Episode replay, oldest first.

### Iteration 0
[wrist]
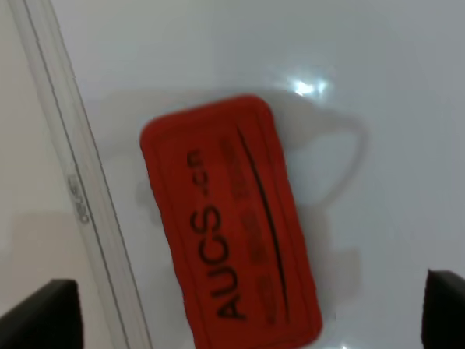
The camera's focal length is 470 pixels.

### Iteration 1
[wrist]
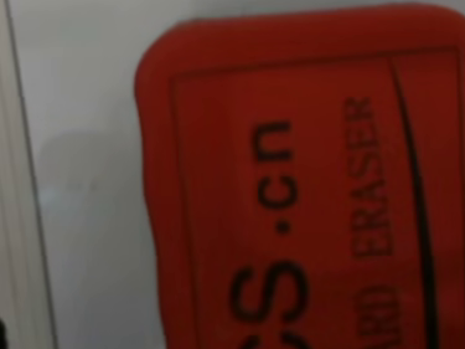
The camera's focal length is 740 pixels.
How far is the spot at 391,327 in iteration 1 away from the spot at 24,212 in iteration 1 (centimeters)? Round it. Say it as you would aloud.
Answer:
Seven centimetres.

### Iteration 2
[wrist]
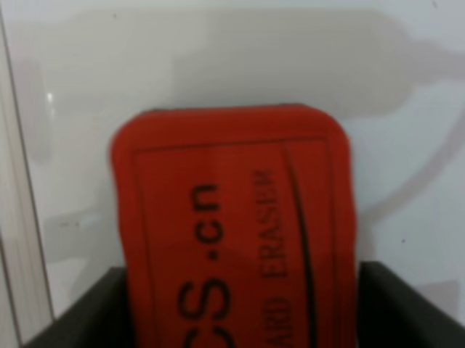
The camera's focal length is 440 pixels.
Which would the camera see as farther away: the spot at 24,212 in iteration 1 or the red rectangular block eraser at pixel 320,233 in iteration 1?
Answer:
The spot at 24,212 in iteration 1.
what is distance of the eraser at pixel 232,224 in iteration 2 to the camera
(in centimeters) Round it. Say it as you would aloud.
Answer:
Ten centimetres.
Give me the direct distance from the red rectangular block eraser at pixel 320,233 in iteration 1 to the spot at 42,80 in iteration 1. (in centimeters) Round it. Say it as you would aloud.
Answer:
Six centimetres.
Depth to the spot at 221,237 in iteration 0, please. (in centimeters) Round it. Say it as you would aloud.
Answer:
Twenty centimetres.
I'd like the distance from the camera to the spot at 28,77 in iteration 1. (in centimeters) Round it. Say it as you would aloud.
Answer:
Thirteen centimetres.
